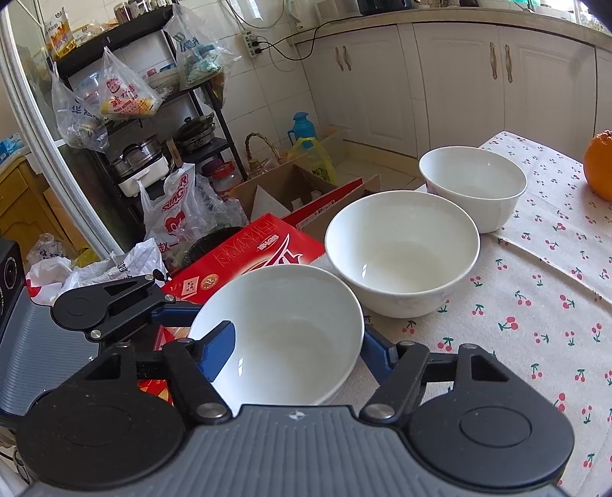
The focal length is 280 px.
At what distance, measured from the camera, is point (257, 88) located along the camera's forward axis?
1.43m

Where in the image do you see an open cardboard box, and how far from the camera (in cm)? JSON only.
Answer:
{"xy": [283, 187], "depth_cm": 101.4}

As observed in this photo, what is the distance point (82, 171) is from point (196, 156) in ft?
1.78

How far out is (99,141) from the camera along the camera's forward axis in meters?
0.82

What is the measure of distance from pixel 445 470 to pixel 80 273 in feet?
2.78

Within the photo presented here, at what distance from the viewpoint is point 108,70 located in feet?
2.29

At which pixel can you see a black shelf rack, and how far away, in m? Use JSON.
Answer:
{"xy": [208, 151], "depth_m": 1.213}

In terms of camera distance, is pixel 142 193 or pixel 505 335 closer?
pixel 505 335

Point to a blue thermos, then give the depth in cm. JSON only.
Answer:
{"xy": [301, 127], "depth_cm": 147.7}

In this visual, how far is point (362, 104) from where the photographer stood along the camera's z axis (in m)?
1.34

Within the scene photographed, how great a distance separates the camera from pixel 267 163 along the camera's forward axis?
46.91 inches

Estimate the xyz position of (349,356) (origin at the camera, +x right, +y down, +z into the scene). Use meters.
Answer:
(0.027, 0.048, 0.140)

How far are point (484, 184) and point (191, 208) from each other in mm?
961

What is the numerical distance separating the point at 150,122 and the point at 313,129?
900 mm

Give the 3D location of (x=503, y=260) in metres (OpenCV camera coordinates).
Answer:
(0.185, -0.002, 0.206)

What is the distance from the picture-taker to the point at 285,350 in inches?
6.78

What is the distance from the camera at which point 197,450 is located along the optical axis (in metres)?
0.04

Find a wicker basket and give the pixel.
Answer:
(260,152)

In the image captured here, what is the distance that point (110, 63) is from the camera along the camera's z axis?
0.70 m

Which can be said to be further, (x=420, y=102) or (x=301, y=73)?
(x=301, y=73)

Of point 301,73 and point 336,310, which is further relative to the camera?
point 301,73
